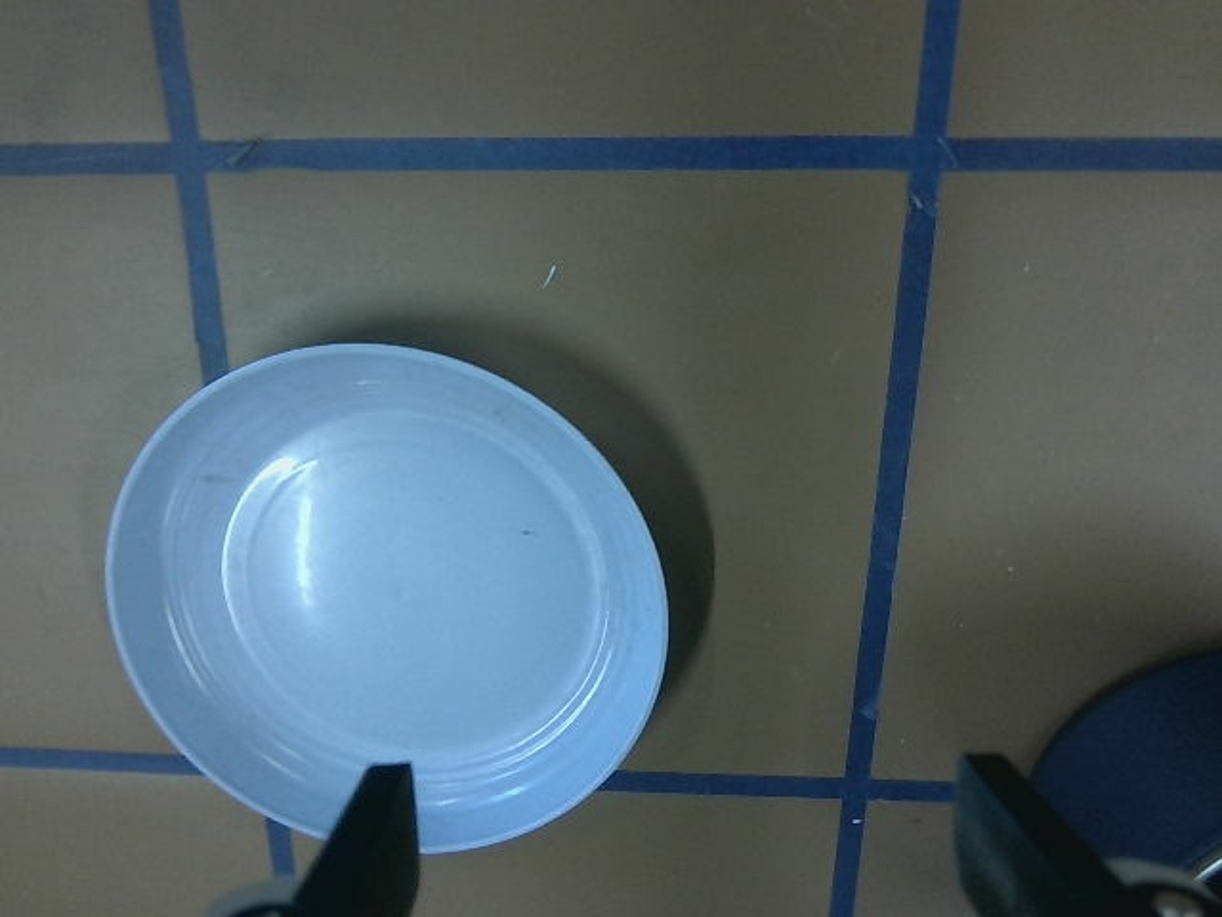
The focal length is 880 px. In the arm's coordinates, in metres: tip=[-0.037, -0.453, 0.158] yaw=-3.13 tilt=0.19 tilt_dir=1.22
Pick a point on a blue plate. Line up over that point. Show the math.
Blue plate: pixel (382, 595)
Spot straight below the gripper: (679, 501)
Offset right in the image ≈ -0.111 m
Offset up in the image ≈ -0.038 m
Image right, in the arm's axes = (cos(yaw), sin(yaw)) = (cos(-3.13), sin(-3.13)) = (-1.000, -0.012)
Image up, in the arm's axes = (-sin(yaw), cos(yaw)) = (0.012, -1.000)
Move = offset right · image right + offset up · image up = -0.111 · (-1.000, -0.012) + (-0.038) · (0.012, -1.000) = (0.111, 0.039) m
New position = tip + move = (-0.037, -0.453) + (0.111, 0.039) = (0.074, -0.414) m
Length of the move = √(0.111² + 0.039²) = 0.118 m
Lined up to begin with (within 0.02 m)? 0.118 ≥ 0.02, so no
